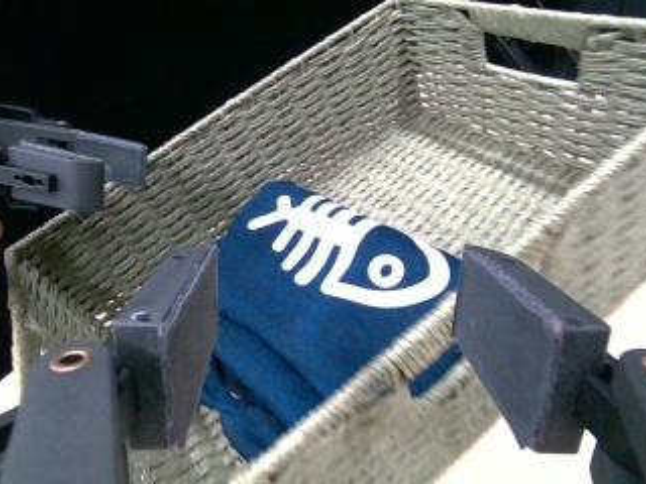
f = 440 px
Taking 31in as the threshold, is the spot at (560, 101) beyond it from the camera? no
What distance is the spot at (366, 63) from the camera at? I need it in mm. 396mm
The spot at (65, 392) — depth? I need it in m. 0.058m
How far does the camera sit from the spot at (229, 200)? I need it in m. 0.383m
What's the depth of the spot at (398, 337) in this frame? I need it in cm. 24.5cm
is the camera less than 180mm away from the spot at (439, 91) no
